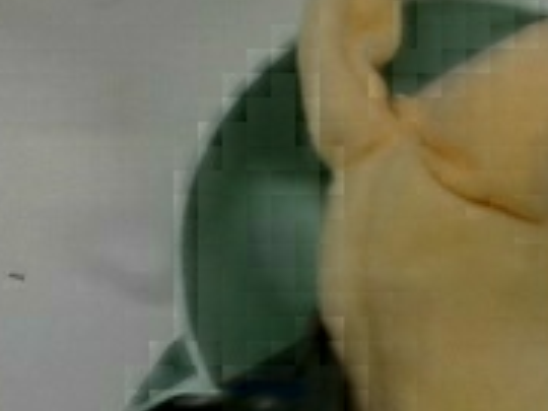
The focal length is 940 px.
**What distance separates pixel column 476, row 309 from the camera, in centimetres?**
15.9 cm from the camera.

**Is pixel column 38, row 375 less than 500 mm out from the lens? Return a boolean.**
true

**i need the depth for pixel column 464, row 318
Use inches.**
6.3 in.

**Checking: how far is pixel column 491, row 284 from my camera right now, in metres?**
Its depth is about 0.160 m.

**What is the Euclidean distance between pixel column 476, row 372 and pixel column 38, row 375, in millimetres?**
They're about 152 mm apart.

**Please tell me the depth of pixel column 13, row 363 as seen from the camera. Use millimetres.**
Pixel column 13, row 363 sits about 273 mm away.

